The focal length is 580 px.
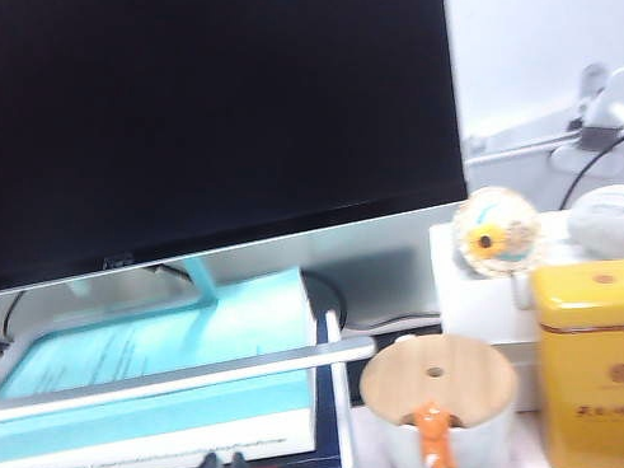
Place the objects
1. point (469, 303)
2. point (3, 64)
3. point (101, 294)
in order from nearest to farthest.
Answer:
point (3, 64) < point (469, 303) < point (101, 294)

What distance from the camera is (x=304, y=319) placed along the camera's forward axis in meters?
0.468

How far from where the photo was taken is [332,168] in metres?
0.412

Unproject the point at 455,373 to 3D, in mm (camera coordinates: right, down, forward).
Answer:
(97, 95, 398)

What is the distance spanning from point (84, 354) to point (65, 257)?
103 mm

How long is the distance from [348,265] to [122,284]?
0.770ft

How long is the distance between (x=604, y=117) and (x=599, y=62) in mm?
61

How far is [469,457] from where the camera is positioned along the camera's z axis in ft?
1.209

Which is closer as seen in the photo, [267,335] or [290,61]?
[290,61]

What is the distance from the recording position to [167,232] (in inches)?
16.55

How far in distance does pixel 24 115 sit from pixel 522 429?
1.406 ft

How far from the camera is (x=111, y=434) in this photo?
40.6cm

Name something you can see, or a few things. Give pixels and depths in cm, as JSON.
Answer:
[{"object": "white cup", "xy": [439, 434], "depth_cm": 34.6}, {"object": "yellow tin", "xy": [610, 360], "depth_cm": 36.9}]

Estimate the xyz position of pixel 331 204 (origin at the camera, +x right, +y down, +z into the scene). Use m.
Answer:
(0.014, -0.022, 0.421)

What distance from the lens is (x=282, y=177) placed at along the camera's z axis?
0.412 m

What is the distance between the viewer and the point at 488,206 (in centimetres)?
43.5

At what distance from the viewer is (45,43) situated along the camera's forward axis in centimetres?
37.2

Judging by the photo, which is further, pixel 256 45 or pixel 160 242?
pixel 160 242
